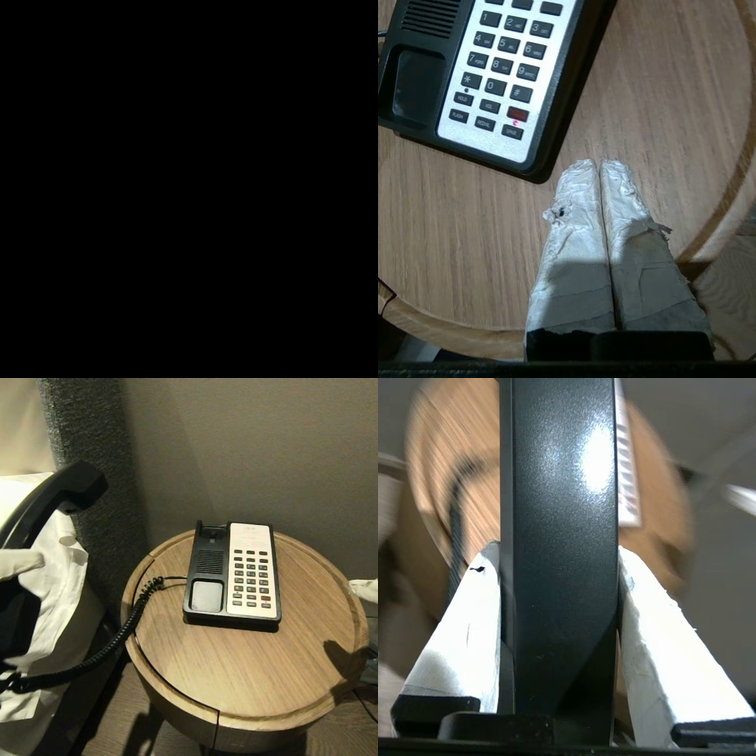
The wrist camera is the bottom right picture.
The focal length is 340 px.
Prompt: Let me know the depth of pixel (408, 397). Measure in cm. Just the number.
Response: 73.5

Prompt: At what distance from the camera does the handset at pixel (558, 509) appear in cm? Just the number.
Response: 8.9

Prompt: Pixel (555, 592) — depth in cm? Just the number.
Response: 8.9

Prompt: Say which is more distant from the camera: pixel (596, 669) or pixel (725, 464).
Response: pixel (725, 464)

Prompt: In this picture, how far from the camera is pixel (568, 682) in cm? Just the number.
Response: 9.1

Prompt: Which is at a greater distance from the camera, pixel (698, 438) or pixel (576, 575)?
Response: pixel (698, 438)

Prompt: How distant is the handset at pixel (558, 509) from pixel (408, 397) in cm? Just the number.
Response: 82.5

